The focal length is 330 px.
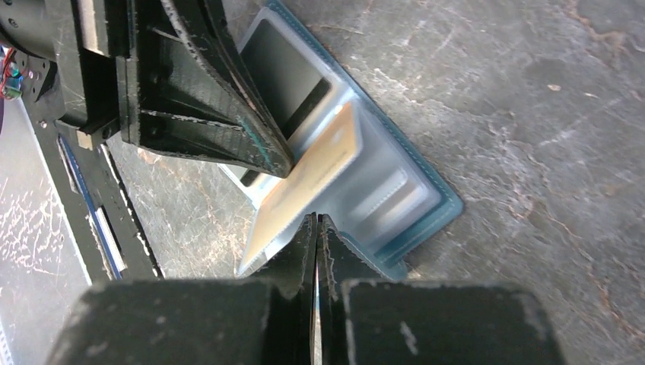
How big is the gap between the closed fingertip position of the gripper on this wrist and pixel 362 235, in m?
0.025

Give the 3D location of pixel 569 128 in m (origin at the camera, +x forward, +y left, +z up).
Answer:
(0.127, -0.097, 0.021)

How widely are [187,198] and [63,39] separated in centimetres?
14.7

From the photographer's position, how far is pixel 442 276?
0.520 feet

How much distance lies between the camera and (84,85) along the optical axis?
0.137m

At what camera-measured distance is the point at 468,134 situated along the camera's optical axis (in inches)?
5.78

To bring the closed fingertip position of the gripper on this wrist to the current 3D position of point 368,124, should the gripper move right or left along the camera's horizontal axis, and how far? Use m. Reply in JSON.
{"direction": "right", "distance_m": 0.024}

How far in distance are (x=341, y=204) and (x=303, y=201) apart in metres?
0.019

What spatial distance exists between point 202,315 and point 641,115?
0.156 meters

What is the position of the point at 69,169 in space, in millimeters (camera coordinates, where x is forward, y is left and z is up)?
(352, 271, 15)

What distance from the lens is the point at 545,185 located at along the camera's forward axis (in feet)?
0.437

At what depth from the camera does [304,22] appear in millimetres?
186

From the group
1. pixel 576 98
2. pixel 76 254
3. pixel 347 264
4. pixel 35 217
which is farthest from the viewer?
pixel 35 217

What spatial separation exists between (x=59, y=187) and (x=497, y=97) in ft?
1.448

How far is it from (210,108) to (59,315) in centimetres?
41.6

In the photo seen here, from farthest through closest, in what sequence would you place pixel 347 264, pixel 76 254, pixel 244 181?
pixel 76 254, pixel 244 181, pixel 347 264

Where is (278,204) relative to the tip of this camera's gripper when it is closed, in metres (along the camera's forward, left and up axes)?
(0.027, 0.021, 0.005)

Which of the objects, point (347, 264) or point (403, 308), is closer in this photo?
point (403, 308)

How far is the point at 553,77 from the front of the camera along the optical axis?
129 millimetres

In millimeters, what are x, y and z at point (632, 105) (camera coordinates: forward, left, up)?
(118, -112, 28)

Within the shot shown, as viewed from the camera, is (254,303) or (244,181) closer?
(254,303)

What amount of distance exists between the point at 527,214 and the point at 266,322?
140mm

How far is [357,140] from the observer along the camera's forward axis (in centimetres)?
14.0

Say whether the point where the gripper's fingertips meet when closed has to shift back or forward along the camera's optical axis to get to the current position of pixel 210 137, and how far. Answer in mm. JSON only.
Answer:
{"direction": "forward", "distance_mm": 25}

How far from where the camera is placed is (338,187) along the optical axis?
0.155 m

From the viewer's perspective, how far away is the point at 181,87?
0.159 metres
